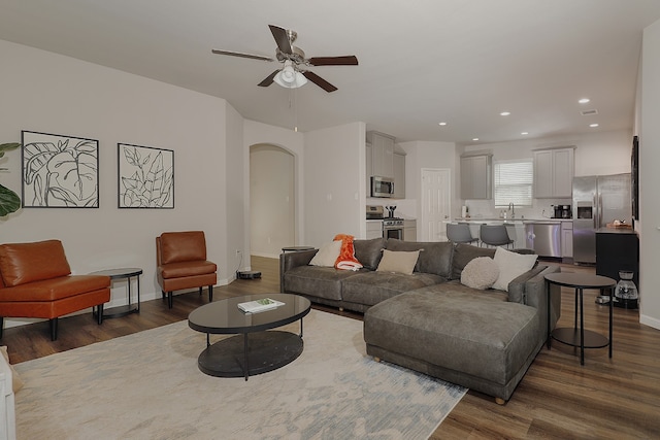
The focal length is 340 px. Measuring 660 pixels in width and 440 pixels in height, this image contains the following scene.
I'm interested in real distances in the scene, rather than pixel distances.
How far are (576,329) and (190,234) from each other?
446 centimetres

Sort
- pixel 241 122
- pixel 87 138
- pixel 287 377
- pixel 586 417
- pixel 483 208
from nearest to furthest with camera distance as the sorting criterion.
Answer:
pixel 586 417, pixel 287 377, pixel 87 138, pixel 241 122, pixel 483 208

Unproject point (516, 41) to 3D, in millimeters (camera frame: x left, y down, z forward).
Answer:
(-1847, -1770, 3352)

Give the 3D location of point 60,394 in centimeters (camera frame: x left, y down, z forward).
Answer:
(169, 109, 211)

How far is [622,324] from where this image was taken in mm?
3346

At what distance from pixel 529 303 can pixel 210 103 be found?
4.74 metres

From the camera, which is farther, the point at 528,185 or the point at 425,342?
the point at 528,185

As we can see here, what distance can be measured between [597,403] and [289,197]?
22.2 ft

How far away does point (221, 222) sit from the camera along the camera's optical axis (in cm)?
521

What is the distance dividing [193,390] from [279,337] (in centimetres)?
86

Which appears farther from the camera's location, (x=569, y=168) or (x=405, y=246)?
(x=569, y=168)

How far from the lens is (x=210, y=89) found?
4707mm

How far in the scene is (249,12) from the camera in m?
2.87

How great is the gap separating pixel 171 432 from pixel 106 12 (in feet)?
10.7

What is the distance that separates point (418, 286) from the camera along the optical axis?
11.0 ft

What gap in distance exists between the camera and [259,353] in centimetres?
255

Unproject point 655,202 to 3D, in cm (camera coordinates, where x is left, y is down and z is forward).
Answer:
(-306, -16, 317)

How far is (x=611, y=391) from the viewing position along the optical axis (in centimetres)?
209

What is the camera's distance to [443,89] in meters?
4.70

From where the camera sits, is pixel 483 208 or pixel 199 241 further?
pixel 483 208

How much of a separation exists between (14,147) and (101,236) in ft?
4.13

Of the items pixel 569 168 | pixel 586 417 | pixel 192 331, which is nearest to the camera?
pixel 586 417

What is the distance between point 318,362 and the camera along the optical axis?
251 centimetres
